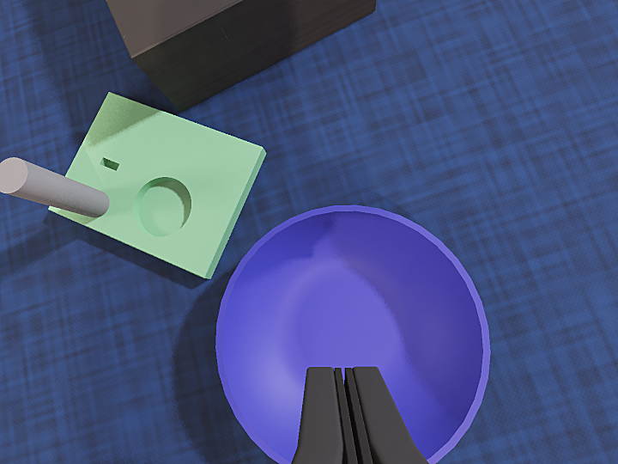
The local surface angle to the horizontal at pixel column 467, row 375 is 60 degrees.
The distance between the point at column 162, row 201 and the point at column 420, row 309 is 15.8 cm.
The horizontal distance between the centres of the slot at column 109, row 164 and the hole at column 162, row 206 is 4.4 cm.
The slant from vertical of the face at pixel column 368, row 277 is 89 degrees.
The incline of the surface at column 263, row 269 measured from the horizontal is 53 degrees.
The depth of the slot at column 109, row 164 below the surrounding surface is 0.5 cm.
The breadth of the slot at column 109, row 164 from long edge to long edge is 0.5 cm.
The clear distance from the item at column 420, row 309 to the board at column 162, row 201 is 2.8 cm.
